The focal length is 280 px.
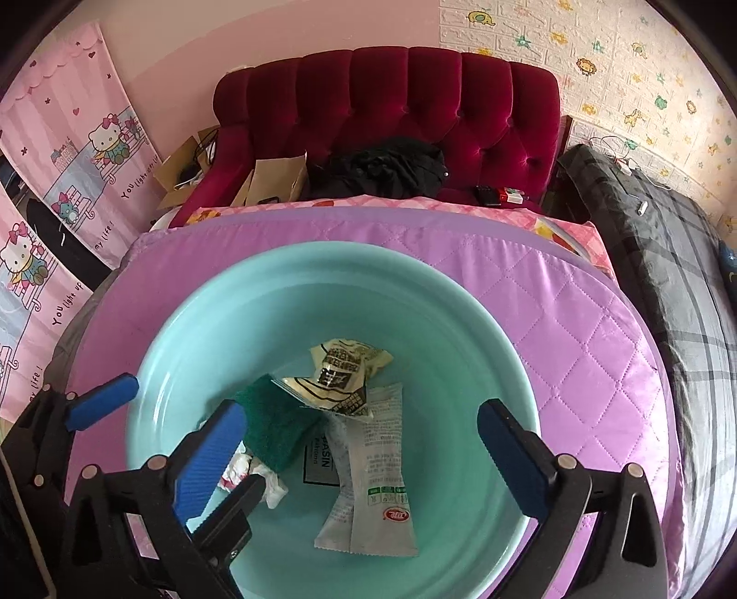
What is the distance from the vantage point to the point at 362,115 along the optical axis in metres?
0.747

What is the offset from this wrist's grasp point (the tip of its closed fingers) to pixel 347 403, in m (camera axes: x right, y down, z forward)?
(-0.013, 0.022, 0.063)

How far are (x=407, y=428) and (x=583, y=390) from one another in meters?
0.173

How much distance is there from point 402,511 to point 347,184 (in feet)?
2.527

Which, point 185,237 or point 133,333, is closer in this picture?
point 133,333

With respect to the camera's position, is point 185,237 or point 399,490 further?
point 185,237

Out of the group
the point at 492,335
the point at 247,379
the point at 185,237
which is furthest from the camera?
the point at 185,237

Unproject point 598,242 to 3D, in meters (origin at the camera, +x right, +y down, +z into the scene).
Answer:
(0.352, -0.116, 0.305)

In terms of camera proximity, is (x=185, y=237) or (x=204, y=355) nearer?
(x=204, y=355)

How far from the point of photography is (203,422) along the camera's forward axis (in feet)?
0.652

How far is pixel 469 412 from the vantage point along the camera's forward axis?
0.168 m

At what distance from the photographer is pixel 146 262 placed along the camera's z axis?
0.339m

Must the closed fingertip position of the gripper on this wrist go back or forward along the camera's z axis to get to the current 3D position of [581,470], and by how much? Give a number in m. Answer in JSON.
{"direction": "back", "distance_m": 0.073}

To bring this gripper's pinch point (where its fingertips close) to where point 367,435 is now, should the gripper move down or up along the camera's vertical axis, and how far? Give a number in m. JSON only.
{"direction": "down", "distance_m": 0.045}

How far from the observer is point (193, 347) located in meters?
0.193

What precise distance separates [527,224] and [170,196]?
3.945 feet

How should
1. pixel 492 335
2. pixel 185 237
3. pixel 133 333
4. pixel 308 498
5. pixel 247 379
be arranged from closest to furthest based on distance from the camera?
pixel 492 335
pixel 308 498
pixel 247 379
pixel 133 333
pixel 185 237

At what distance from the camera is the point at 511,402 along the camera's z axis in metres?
0.135

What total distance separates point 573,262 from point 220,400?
1.327 ft

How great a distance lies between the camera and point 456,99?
0.660 metres

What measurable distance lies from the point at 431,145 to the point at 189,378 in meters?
0.860

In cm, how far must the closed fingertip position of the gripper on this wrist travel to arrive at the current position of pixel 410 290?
8.3

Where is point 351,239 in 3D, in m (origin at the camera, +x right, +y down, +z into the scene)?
(-0.014, -0.091, 0.313)

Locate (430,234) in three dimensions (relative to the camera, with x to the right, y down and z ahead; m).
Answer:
(0.076, -0.097, 0.307)

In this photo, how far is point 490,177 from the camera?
828mm

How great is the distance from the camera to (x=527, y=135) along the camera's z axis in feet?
2.236

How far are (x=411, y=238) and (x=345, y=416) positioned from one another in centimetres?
20.4
